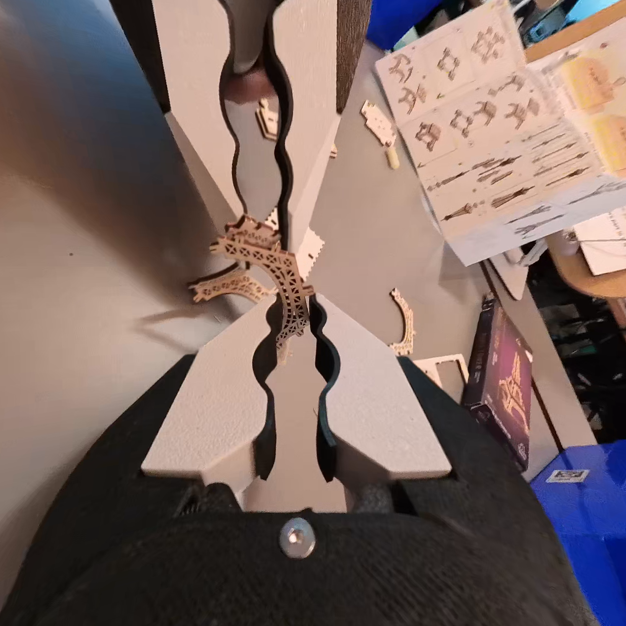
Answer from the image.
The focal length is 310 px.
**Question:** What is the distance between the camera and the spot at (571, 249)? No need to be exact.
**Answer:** From the viewpoint of this photo, the spot at (571, 249) is 36 cm away.

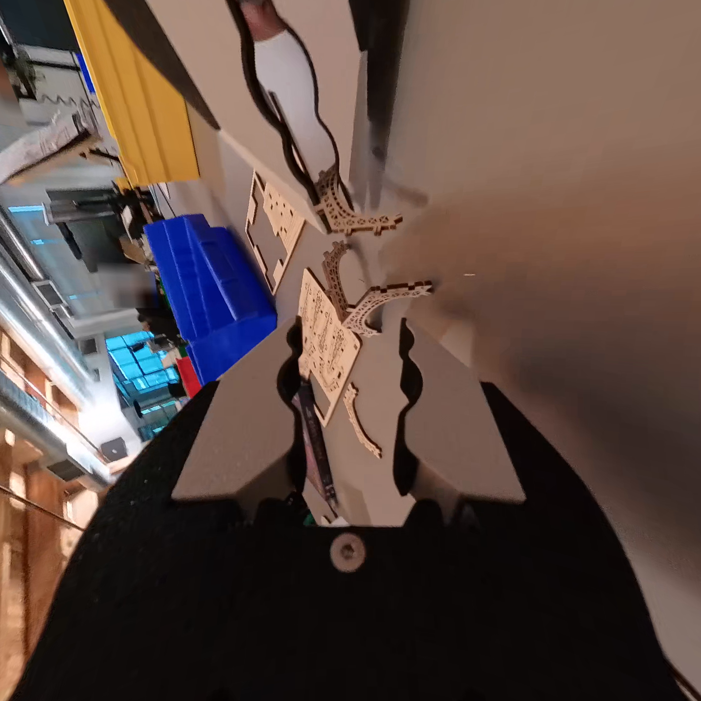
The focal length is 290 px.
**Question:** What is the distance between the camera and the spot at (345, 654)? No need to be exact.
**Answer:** From the viewpoint of this photo, the spot at (345, 654) is 4 cm away.

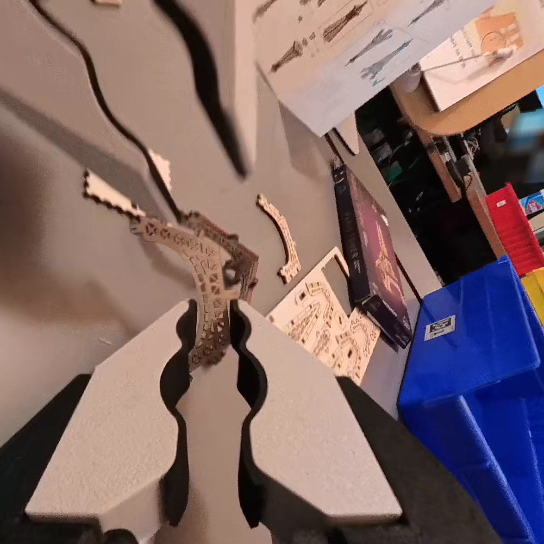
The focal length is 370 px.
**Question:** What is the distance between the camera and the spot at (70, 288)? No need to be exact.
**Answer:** From the viewpoint of this photo, the spot at (70, 288) is 13 cm away.

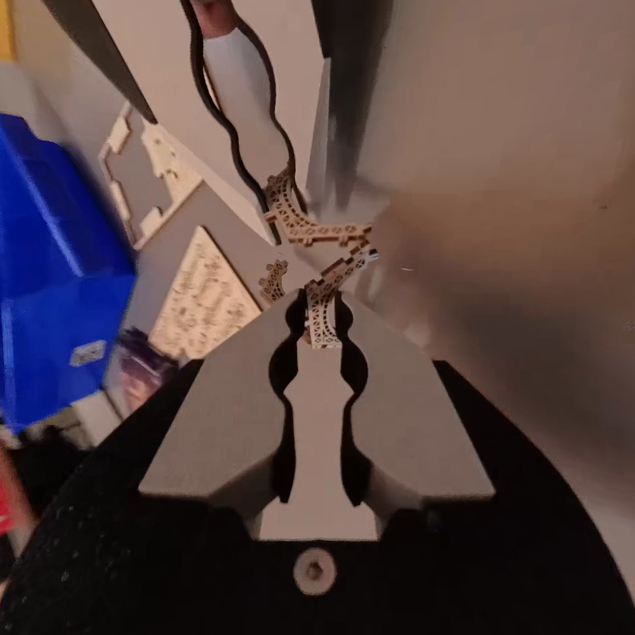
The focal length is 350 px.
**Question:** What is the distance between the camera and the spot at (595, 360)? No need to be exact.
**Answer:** From the viewpoint of this photo, the spot at (595, 360) is 13 cm away.

